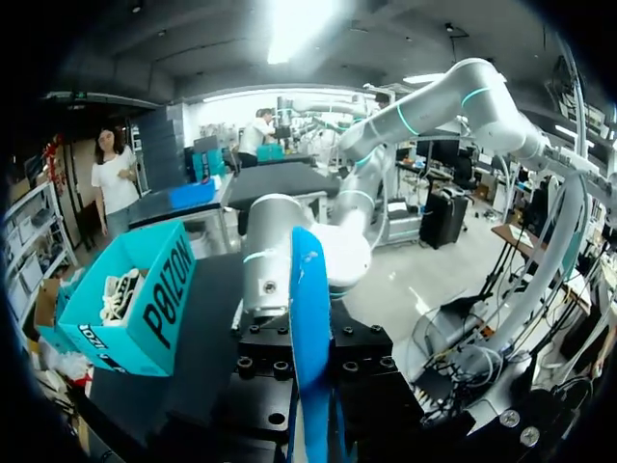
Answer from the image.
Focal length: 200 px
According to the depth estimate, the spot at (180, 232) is fifty-one centimetres from the camera.
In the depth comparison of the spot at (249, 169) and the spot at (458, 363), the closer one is the spot at (458, 363).
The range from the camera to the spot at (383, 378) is six centimetres.
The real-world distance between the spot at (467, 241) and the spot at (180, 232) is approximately two hundred eighty-six centimetres.
